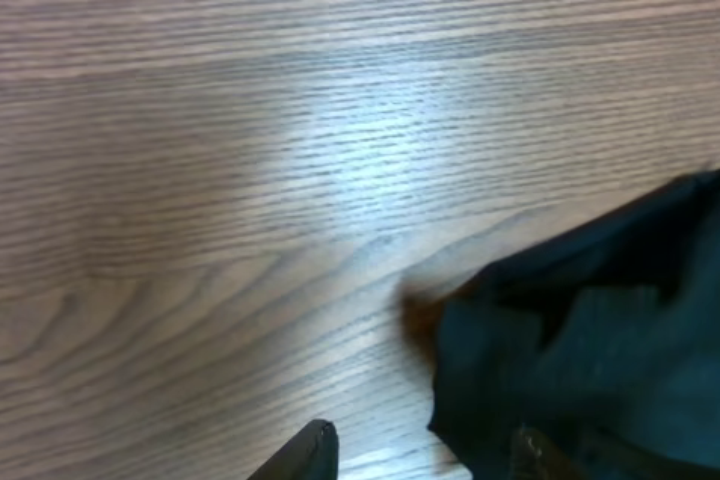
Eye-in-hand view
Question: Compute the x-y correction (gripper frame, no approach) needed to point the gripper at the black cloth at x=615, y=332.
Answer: right 10.9 centimeters, then down 8.3 centimeters

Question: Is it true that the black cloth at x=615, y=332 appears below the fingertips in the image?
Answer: no

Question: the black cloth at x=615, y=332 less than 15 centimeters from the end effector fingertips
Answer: no

